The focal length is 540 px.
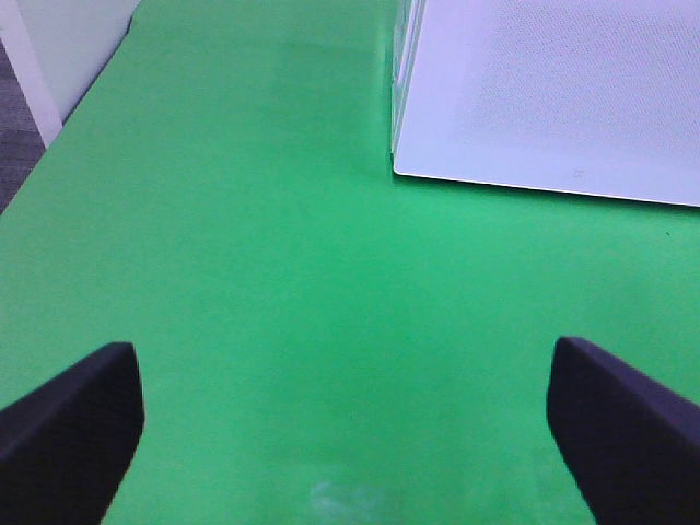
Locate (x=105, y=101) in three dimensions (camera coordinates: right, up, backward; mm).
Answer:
(-277, 158, -623)

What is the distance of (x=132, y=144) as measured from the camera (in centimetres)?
57.5

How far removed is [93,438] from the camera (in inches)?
3.90

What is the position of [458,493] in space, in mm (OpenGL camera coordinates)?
(72, -167, -356)

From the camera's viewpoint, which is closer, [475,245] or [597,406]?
[597,406]

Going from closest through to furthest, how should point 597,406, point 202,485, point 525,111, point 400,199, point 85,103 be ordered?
point 597,406
point 202,485
point 525,111
point 400,199
point 85,103

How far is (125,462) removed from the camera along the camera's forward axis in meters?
0.113

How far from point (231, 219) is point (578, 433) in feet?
1.421

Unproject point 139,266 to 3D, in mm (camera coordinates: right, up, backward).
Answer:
(-179, -24, -466)

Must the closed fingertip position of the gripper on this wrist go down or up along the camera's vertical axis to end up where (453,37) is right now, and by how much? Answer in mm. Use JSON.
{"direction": "up", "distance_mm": 188}

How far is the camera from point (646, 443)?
8.8 cm

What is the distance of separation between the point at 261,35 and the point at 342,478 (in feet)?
1.959

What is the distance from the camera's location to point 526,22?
0.418 metres

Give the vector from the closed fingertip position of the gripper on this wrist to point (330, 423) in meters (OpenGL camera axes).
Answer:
(-0.012, -0.099, -0.261)

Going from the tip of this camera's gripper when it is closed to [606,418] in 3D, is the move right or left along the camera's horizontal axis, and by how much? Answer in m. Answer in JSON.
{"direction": "right", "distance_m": 0.047}

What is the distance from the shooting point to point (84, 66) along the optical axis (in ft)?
2.148

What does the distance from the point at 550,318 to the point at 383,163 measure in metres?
0.234

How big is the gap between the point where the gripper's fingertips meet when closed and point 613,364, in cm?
5.4

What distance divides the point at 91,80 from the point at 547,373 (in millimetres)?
611

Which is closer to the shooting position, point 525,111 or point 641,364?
point 641,364

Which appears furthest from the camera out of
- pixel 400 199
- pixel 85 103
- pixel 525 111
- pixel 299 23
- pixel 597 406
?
pixel 299 23

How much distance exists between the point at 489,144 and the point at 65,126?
447 millimetres

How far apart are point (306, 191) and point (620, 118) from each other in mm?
293

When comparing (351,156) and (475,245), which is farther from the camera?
(351,156)

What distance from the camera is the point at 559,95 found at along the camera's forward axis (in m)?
0.462

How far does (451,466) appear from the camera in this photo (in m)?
0.367

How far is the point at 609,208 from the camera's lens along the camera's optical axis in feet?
1.805
